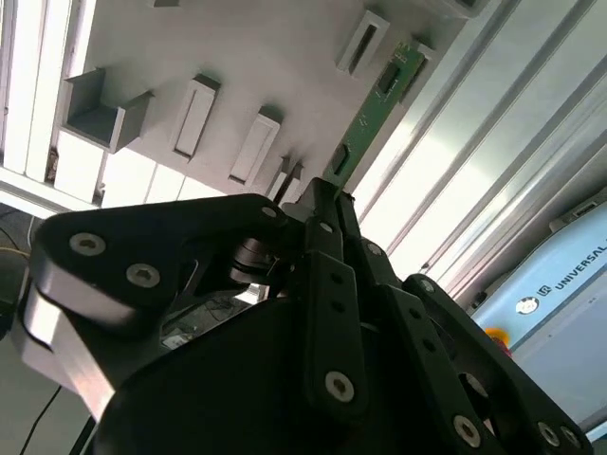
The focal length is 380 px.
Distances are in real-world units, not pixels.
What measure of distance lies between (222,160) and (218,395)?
23.7cm

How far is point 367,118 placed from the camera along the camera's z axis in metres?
0.169

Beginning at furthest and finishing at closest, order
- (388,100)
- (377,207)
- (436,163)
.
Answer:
1. (377,207)
2. (436,163)
3. (388,100)

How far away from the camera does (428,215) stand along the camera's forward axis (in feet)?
1.015

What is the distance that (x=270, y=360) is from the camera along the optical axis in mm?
73

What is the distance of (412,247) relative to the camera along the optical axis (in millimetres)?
327

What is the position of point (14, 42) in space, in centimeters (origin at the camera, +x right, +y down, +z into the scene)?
(-19.5, -12.4, 25.2)

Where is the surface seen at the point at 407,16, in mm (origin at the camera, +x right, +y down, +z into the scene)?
(64, -127, 228)

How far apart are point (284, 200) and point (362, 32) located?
125 mm

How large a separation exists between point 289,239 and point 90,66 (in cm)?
22.2

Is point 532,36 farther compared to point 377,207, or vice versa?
point 377,207

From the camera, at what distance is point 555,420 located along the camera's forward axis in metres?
0.086

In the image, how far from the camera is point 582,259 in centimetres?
27.7

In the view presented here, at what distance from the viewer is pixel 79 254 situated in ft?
0.234

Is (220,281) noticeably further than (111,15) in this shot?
No

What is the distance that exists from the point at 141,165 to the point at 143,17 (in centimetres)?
10.7

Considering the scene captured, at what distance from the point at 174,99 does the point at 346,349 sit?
238 millimetres

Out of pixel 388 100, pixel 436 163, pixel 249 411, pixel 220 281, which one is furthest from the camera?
pixel 436 163

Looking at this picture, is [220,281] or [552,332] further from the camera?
[552,332]

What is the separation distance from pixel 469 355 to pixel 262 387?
0.066 m

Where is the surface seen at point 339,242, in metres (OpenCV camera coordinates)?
(0.012, 0.006, 0.122)

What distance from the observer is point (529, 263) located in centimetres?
28.7

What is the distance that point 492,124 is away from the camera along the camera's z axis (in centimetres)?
26.8
